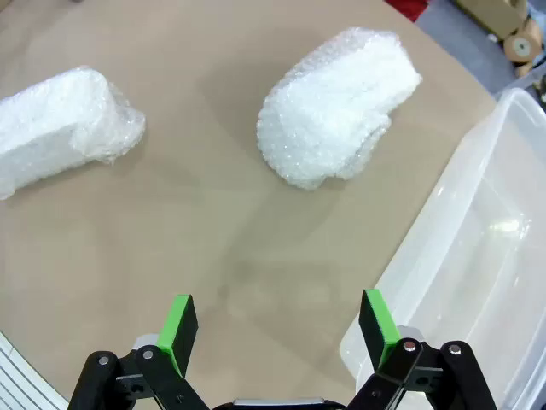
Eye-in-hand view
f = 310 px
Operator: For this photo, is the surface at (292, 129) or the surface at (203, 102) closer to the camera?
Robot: the surface at (292, 129)
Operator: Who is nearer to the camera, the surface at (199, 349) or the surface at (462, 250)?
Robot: the surface at (199, 349)
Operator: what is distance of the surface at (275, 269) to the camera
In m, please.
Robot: 0.264 meters
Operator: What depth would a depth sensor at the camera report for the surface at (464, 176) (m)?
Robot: 0.226 meters
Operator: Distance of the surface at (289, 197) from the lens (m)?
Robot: 0.274 meters
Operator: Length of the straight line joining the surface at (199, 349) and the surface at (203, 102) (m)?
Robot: 0.222 meters
